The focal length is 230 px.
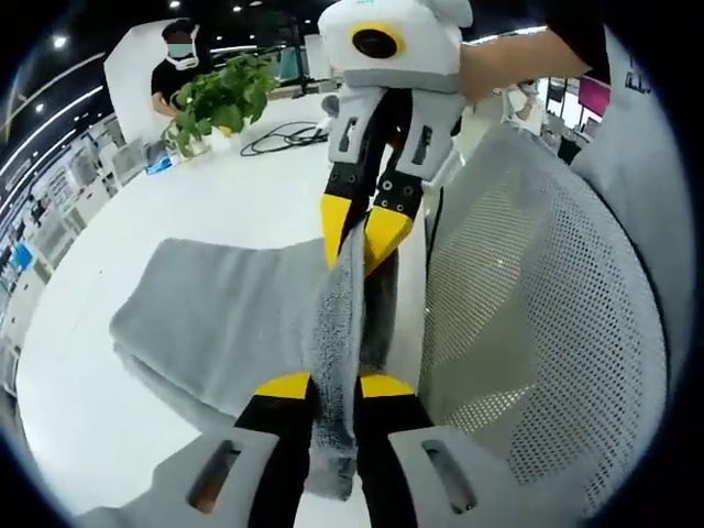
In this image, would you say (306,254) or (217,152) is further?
(217,152)

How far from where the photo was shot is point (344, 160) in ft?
0.45

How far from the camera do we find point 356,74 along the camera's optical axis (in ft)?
0.36

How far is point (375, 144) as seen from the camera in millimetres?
139

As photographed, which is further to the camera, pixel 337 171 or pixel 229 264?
pixel 229 264

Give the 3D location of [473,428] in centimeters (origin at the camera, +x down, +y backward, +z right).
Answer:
(12.7, -12.8, 10.2)

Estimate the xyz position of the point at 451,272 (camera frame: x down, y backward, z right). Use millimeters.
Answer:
(5, -222, 111)

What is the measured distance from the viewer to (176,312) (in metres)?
0.21

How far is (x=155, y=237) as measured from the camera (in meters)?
0.34

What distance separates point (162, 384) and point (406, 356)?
25.2 cm

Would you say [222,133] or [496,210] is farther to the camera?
[222,133]

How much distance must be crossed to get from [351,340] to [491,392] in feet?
0.43

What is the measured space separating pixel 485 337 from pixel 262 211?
338mm

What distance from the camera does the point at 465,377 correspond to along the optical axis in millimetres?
157

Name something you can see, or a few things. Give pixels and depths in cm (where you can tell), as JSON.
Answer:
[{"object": "standing person", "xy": [177, 61]}, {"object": "potted plant", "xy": [220, 98], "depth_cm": 44.4}, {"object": "grey towel", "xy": [220, 315], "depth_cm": 21.4}, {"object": "white table", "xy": [220, 204], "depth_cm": 37.7}]

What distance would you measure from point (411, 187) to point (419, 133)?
0.03 meters

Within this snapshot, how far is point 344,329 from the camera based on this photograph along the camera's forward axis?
112 mm

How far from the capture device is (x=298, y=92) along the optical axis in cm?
138.8
